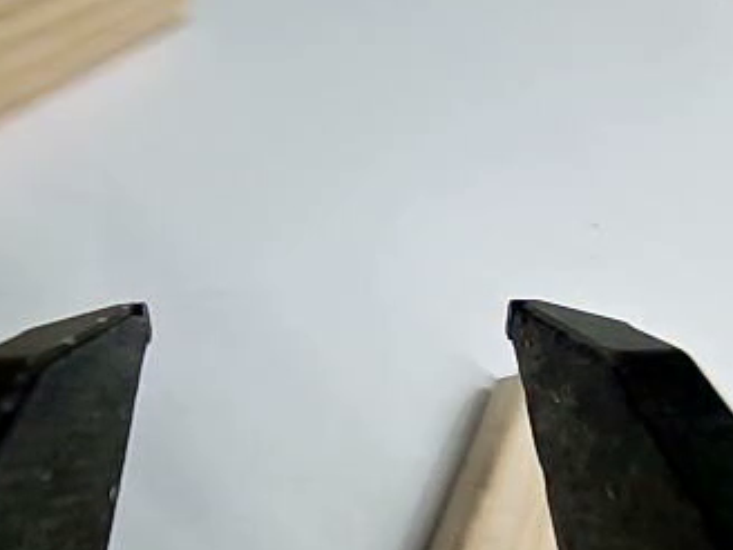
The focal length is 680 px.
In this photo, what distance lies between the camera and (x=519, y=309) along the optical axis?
0.344ft

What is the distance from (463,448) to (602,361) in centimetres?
12.3

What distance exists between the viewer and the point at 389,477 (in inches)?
6.99

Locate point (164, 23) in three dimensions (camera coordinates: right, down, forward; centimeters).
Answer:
(-6.6, -8.2, 22.0)

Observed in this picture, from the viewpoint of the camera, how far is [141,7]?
20.7 centimetres

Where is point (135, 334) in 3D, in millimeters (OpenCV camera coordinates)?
(-34, 9, 96)

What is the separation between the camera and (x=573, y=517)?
0.08m

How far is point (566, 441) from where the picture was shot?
0.278ft

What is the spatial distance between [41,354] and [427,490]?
0.13 m

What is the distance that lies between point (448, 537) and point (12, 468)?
127 mm

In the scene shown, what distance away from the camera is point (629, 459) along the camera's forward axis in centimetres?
6.8

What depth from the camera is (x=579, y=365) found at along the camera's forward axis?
80 mm

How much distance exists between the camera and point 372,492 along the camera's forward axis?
0.17m

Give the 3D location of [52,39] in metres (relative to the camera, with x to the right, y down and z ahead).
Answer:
(-0.087, -0.065, 0.184)

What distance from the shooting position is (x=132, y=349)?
0.10 meters
